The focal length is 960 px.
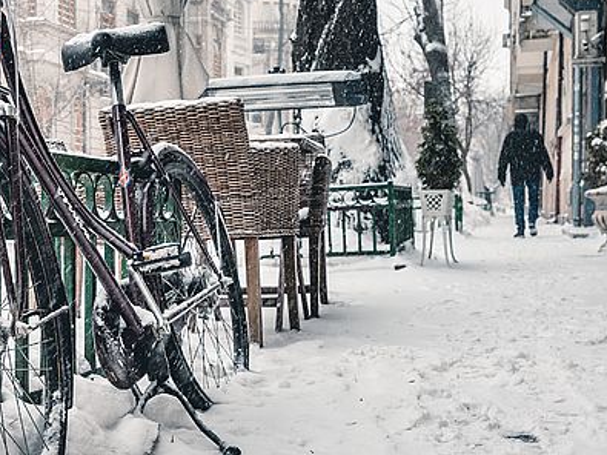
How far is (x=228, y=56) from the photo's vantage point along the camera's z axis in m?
58.2

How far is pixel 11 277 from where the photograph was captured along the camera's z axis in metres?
2.30

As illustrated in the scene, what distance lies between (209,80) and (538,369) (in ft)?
12.5

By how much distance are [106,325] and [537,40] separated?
29.6 m

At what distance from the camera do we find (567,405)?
3569 mm

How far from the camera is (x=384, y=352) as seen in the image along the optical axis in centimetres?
455

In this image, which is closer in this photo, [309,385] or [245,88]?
[309,385]

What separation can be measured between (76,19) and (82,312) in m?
35.1

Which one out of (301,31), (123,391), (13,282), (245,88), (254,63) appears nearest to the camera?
(13,282)

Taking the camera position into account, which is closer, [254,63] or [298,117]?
[298,117]

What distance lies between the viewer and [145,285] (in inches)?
111

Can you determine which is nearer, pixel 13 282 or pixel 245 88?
pixel 13 282

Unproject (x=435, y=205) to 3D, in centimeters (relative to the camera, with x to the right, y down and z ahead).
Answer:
(127, -20, 977)

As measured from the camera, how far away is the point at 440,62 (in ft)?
63.5

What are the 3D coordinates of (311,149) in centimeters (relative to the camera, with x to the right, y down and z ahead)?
(3, -42, 539)

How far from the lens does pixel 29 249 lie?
7.58ft

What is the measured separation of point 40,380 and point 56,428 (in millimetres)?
230

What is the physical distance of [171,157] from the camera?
3487 mm

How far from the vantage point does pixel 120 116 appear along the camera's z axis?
309 centimetres

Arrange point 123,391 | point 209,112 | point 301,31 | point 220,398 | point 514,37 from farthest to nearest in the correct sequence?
point 514,37 > point 301,31 > point 209,112 > point 220,398 > point 123,391

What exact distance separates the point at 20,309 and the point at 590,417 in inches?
80.5

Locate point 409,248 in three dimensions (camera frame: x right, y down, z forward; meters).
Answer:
(1.13, 0.24, 10.74)

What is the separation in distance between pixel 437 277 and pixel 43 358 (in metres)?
6.19
